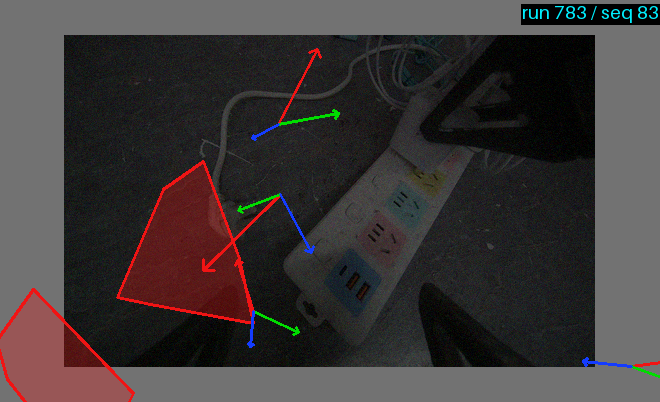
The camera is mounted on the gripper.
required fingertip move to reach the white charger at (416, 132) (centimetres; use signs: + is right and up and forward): [7.5, 5.9, 10.0]
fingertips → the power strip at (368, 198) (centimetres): 10.0
